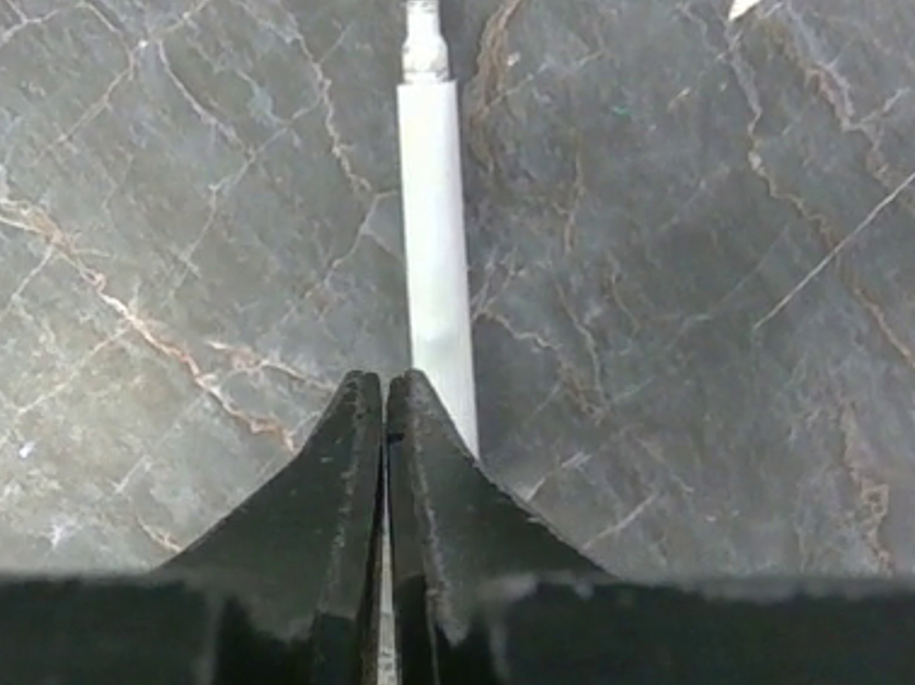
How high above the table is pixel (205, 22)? Its height is 0.000 meters.
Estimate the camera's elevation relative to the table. The camera is at 0.164 meters.
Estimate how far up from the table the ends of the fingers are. The tips are 0.023 meters up.
